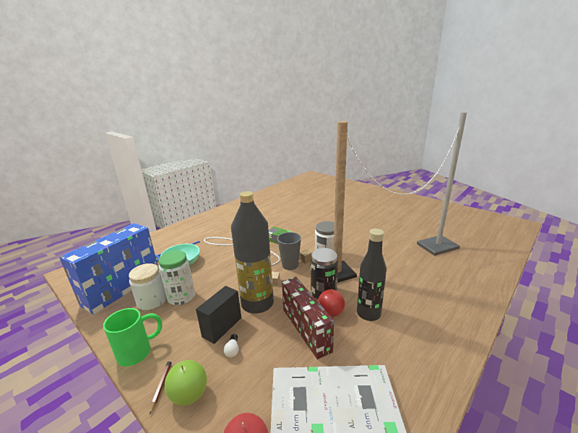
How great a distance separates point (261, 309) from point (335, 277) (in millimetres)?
208

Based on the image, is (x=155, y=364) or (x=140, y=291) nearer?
(x=155, y=364)

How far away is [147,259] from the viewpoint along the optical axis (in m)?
0.927

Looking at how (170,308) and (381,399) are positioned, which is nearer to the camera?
(381,399)

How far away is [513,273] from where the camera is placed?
0.909 m

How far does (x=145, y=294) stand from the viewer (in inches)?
31.39

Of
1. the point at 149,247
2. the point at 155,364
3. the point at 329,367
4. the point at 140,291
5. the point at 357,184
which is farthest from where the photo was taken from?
the point at 357,184

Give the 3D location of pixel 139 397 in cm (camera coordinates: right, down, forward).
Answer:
(-28.8, 35.0, 60.6)

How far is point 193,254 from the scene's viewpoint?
1.046 meters

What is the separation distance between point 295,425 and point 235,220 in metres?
0.412

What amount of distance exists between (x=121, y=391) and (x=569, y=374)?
197.3 centimetres

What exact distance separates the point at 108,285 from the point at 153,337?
0.234m

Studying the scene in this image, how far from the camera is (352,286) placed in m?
0.885

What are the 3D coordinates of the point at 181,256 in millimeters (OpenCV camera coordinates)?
(-277, 104, 811)

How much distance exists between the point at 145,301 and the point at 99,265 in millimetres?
149

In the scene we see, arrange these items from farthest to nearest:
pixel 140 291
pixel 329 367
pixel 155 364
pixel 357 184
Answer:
pixel 357 184
pixel 140 291
pixel 155 364
pixel 329 367

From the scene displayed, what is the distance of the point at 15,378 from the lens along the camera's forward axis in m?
1.623

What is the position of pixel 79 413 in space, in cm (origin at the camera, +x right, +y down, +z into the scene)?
(-96.6, 90.6, 144.5)

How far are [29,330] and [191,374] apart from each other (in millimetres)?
1999

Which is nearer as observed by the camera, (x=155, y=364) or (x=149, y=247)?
(x=155, y=364)

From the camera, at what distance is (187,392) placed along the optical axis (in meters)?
0.557

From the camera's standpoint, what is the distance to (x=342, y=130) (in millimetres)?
744

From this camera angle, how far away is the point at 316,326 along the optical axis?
633 mm
